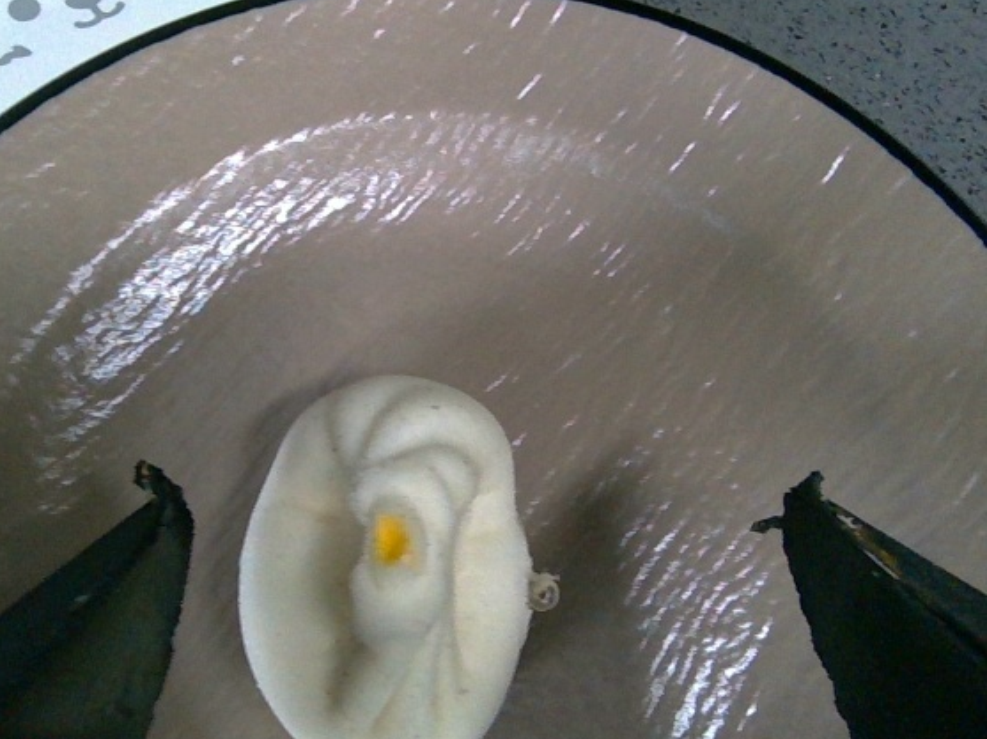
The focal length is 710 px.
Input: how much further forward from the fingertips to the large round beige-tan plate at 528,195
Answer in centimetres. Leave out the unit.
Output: 7.3
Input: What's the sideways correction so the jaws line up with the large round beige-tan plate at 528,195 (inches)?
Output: right: 0.6
